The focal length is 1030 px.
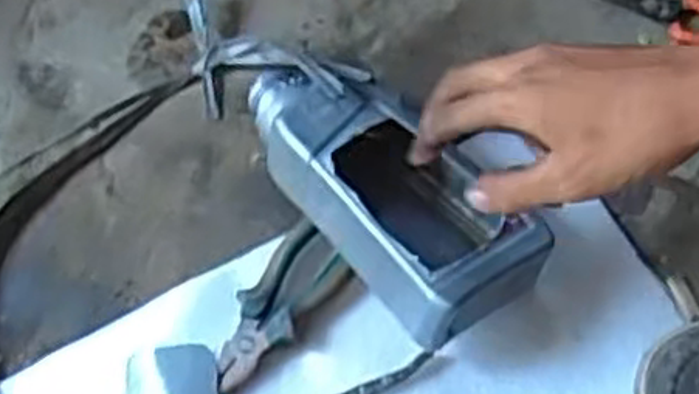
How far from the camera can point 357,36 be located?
30.46 inches

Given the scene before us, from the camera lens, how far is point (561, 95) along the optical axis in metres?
0.49

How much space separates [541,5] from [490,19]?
0.04 metres

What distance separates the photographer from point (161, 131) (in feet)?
2.46

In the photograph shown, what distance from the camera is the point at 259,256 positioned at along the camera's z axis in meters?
0.69

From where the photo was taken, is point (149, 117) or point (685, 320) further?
point (149, 117)

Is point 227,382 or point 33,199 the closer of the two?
point 227,382

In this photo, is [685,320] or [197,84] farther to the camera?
[197,84]

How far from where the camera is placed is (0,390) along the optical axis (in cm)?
67.5

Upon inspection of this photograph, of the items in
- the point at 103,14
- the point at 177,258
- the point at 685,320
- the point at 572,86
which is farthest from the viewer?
the point at 103,14

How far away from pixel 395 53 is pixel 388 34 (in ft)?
0.06

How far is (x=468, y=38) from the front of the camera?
2.522 ft

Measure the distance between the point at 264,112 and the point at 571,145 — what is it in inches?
10.22

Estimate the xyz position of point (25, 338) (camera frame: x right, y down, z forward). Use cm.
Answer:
(-21.7, 9.5, 69.4)

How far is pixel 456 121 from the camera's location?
540 millimetres

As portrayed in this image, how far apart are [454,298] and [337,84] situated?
16.7cm

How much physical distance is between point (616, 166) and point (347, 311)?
9.69 inches

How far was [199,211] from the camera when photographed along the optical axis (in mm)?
724

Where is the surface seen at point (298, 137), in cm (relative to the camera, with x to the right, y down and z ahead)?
(-3.2, -3.8, 65.6)

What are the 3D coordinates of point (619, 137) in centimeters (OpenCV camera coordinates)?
(12.5, -2.8, 47.6)

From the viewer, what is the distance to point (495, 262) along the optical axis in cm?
61.6

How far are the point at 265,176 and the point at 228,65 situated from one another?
9.4cm

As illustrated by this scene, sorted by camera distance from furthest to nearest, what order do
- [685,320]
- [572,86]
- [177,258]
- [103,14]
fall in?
[103,14]
[177,258]
[685,320]
[572,86]
